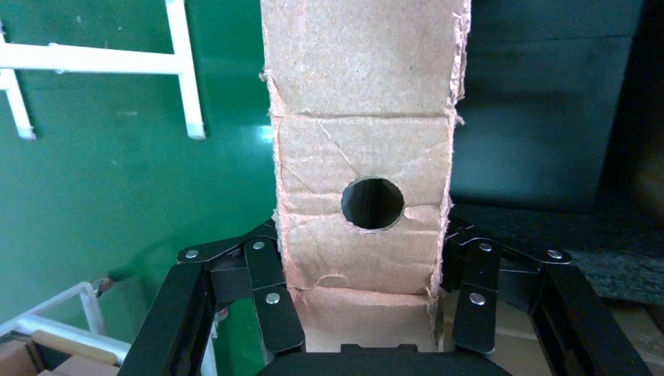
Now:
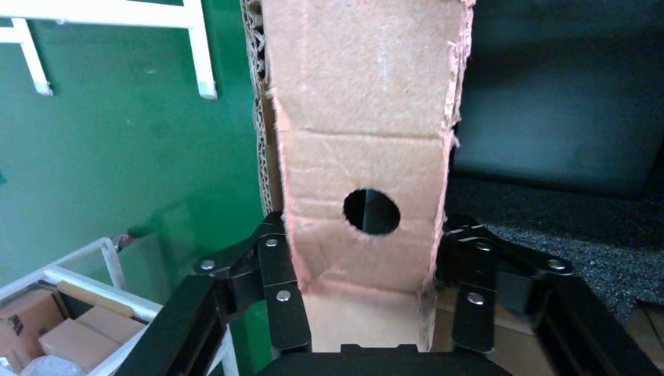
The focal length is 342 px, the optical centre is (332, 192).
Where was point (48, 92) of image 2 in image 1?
[31, 136]
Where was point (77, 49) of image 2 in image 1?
[63, 95]
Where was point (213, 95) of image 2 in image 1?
[201, 136]
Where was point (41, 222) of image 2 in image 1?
[12, 269]
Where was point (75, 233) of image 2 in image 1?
[50, 279]
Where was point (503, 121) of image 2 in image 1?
[475, 152]
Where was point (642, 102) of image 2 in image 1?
[584, 133]
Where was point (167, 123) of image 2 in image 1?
[153, 163]
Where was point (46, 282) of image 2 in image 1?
[19, 333]
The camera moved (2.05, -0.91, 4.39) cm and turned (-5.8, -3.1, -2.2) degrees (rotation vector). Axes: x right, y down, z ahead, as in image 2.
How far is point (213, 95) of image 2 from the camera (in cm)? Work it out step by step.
Same point in image 1: (201, 136)
Lens distortion: small
With the camera's turn undone = (201, 136) rotated by (5.8, 3.1, 2.2) degrees = (222, 96)
Disparity in x = 222 - 213 = 9 px, too small to triangulate
Estimated depth ≈ 138.6 cm
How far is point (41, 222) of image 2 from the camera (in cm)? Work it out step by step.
Same point in image 1: (12, 269)
Lens distortion: small
With the camera's turn undone = (12, 269) rotated by (5.8, 3.1, 2.2) degrees = (48, 219)
Disparity in x = 48 - 41 = 7 px, too small to triangulate
Estimated depth ≈ 259.6 cm
